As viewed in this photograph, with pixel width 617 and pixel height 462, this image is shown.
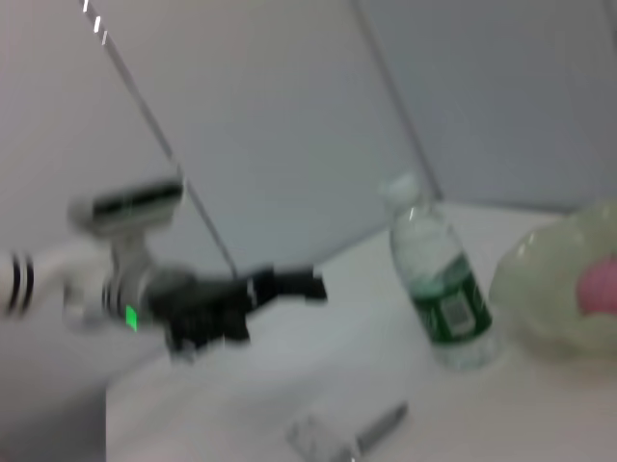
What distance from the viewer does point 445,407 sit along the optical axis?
46.7 cm

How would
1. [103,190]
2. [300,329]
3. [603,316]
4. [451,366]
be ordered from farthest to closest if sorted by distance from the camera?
[103,190] → [300,329] → [451,366] → [603,316]

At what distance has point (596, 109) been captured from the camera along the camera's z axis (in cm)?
60.3

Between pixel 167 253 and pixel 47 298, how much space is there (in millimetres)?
168

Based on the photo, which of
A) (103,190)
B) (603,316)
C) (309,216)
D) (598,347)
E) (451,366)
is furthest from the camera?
(309,216)

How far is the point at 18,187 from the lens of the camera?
0.78 meters

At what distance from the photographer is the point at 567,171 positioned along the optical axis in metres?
0.68

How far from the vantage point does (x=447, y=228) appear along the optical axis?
484 millimetres

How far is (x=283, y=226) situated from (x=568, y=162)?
1.381 feet

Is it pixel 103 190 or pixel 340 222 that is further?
pixel 340 222

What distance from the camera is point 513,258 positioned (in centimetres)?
53.6

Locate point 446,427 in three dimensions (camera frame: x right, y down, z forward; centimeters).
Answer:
(10.0, 14.8, 44.5)

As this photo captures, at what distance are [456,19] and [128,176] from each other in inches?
19.03

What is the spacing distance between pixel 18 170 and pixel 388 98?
54.0cm

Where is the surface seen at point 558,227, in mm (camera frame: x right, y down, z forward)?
(230, -5, 556)

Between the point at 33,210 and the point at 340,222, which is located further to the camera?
the point at 340,222

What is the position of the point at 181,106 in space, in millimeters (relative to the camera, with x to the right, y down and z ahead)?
(-190, -181, 837)

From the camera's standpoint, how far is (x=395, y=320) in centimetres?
64.4

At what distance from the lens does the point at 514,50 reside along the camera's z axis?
65.9 centimetres

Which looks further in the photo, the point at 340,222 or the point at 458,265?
the point at 340,222

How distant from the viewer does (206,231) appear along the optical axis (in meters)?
0.88

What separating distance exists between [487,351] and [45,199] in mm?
606

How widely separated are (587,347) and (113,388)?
62.4 centimetres
